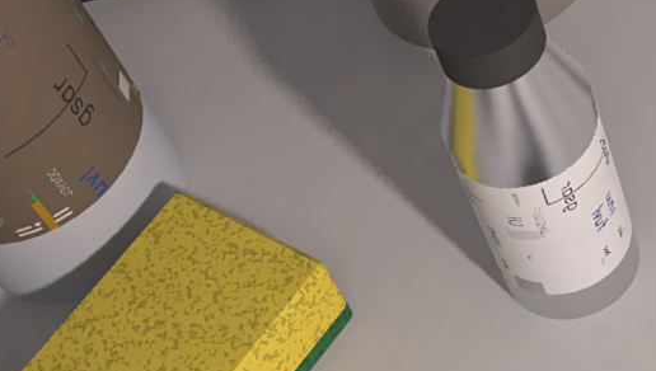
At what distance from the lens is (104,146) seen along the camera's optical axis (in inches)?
20.06

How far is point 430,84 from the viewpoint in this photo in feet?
1.81

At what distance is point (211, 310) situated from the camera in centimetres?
47.8

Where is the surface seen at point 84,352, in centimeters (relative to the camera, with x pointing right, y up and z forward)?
(-8.1, -5.6, 48.6)

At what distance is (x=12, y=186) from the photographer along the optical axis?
49.4 centimetres

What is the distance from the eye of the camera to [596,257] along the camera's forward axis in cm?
44.7

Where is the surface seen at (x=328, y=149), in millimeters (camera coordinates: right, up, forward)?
(0, 14, 549)

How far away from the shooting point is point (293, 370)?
481mm

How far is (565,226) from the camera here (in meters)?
0.43

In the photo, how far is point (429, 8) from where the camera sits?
543 millimetres

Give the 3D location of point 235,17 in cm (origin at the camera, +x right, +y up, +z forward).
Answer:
(-3.9, 7.1, 61.4)

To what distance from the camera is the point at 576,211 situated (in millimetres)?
428
